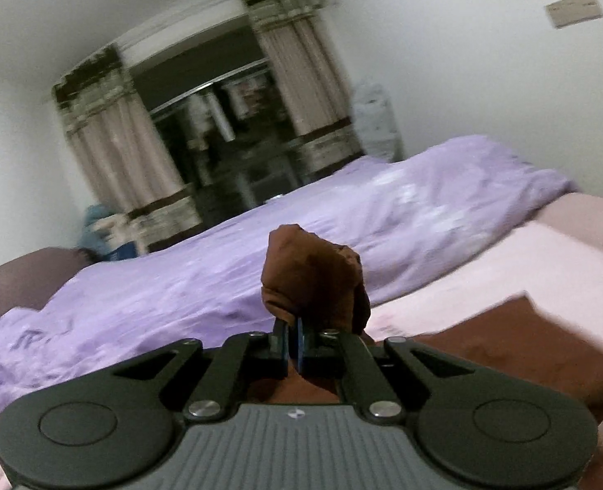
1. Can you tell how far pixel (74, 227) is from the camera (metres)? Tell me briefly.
Pixel (74, 227) appears at a camera distance of 2.187 m.
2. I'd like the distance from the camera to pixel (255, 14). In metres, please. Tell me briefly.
Pixel (255, 14) sits 2.078 m from the camera.
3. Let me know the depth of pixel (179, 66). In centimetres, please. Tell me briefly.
The z-distance from the camera to pixel (179, 66) is 255.3 cm.
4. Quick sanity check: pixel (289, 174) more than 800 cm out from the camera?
nope
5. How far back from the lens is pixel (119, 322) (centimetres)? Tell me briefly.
In this image, the depth of pixel (119, 322) is roughly 70.1 cm.
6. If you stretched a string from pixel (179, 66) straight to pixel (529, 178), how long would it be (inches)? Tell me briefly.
Pixel (179, 66) and pixel (529, 178) are 123.6 in apart.
